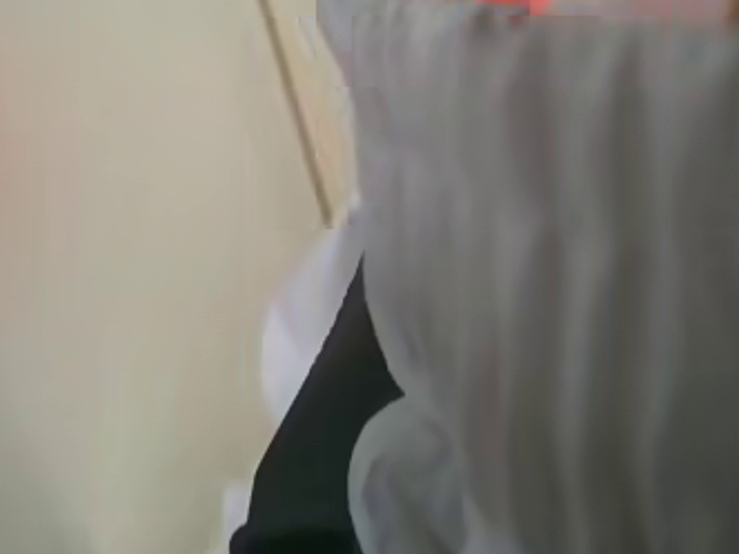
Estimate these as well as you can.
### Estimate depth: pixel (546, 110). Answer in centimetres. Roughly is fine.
That's 7 cm.

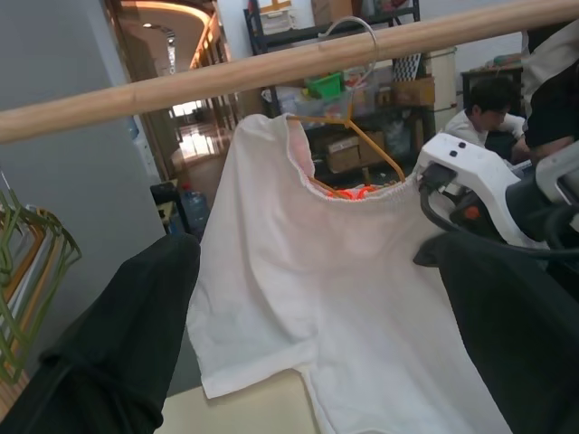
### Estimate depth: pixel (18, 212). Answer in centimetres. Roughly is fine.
That's 40 cm.

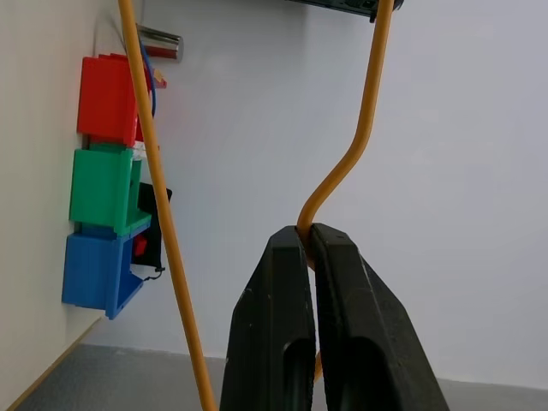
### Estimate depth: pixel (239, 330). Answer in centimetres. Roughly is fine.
That's 6 cm.

